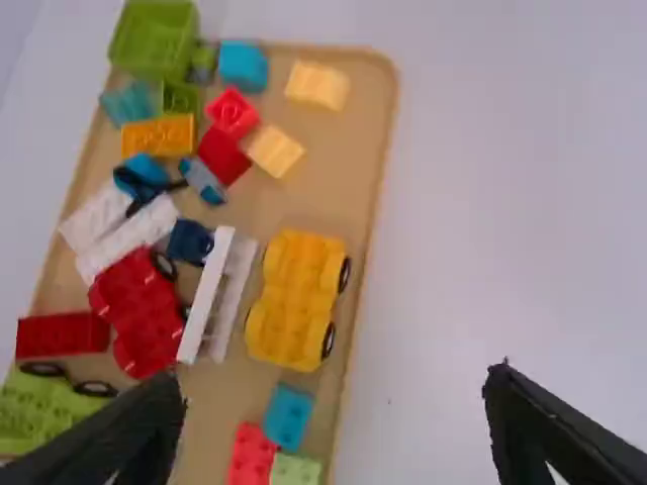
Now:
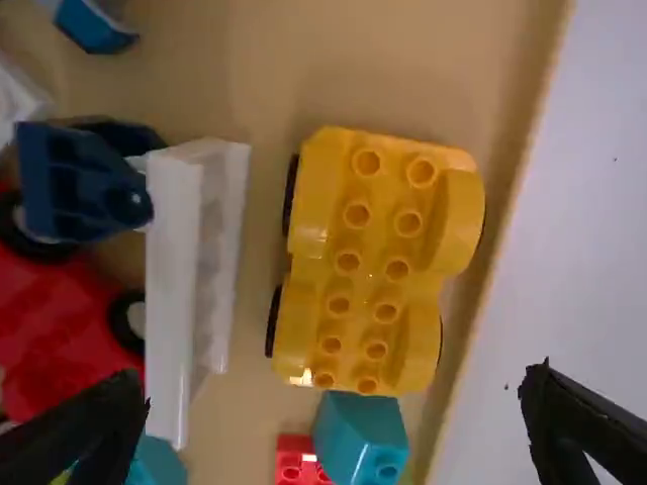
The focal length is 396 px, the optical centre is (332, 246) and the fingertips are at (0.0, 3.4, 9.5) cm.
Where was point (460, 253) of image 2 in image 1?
[331, 281]
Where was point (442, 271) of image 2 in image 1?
[326, 293]
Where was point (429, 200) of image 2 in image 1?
[322, 258]
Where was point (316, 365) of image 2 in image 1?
[268, 341]
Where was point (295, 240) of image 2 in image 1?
[265, 271]
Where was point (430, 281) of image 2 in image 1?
[322, 299]
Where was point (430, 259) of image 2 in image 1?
[319, 285]
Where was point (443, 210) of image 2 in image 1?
[326, 261]
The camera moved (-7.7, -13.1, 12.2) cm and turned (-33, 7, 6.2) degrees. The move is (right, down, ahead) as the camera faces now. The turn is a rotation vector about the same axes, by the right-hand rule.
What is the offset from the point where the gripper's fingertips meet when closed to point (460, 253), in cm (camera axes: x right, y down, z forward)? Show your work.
Same point in image 1: (331, 281)
Lens distortion: small
Corrected for the turn = (331, 281) rotated by (33, -7, -6.2) degrees = (268, 38)
Disparity in y = 38 − 253 = -215 px
Pixels from centre = 38 − 246 = -208 px
Depth = (focal length × move down − pixels from centre × move ahead) ÷ disparity = (396 × (-13.1) − (-208) × 12.2) ÷ (-215) = (-5187.6 − (-2537.6)) ÷ (-215) = -2650 ÷ (-215) = 12.3 cm
Right of the camera = (x − centre x) × depth ÷ focal length = (460 − 332) × 12.3 ÷ 396 = 4.0 cm
Down from the camera = (y − centre y) × depth ÷ focal length = (253 − 246) × 12.3 ÷ 396 = 0.2 cm
From the fingertips = (right, down, depth) − fingertips = (4.0, 0.2, 12.3) − (0.0, 3.4, 9.5) = (4.0, -3.2, 2.8) cm
Is that point where the fingertips would close? no
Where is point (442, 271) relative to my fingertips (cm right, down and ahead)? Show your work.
Same point in image 1: (326, 293)
Lens distortion: small
Corrected for the turn = (326, 293) rotated by (33, -7, -6.2) degrees = (265, 54)
Disparity in y = 54 − 271 = -217 px
Pixels from centre = 54 − 246 = -192 px
Depth = (focal length × move down − pixels from centre × move ahead) ÷ disparity = (396 × (-13.1) − (-192) × 12.2) ÷ (-217) = (-5187.6 − (-2342.4)) ÷ (-217) = -2845.2 ÷ (-217) = 13.1 cm
Right of the camera = (x − centre x) × depth ÷ focal length = (442 − 332) × 13.1 ÷ 396 = 3.6 cm
Down from the camera = (y − centre y) × depth ÷ focal length = (271 − 246) × 13.1 ÷ 396 = 0.8 cm
From the fingertips = (right, down, depth) − fingertips = (3.6, 0.8, 13.1) − (0.0, 3.4, 9.5) = (3.6, -2.6, 3.6) cm
Is that point where the fingertips would close? no
